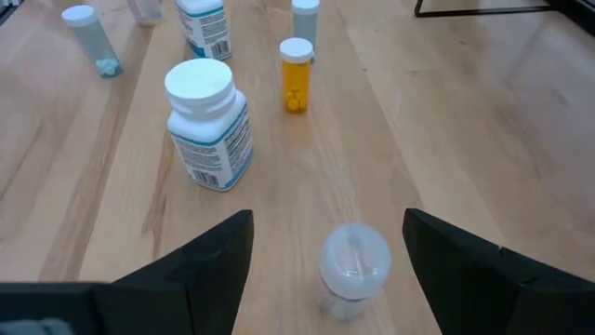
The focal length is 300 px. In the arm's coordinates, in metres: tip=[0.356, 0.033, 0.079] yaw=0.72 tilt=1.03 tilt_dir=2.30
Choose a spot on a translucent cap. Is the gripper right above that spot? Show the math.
Translucent cap: pixel (354, 270)
Spot straight below the gripper: (322, 262)
Gap right in the image: about 0.014 m
Gap up in the image: about -0.004 m
Image right, in the arm's axes = (cos(yaw), sin(yaw)) = (cos(0.72), sin(0.72)) = (0.752, 0.659)
Image up, in the arm's axes = (-sin(yaw), cos(yaw)) = (-0.659, 0.752)
Move = gap right * image right + gap up * image up = 0.014 * (0.752, 0.659) + (-0.004) * (-0.659, 0.752) = (0.013, 0.006) m
Goal = tip + move = (0.356, 0.033) + (0.013, 0.006) = (0.369, 0.039) m
Length of the move = sqrt(0.013^2 + 0.006^2) = 0.014 m
Lined up (within 0.02 m)? 0.014 < 0.02, so yes
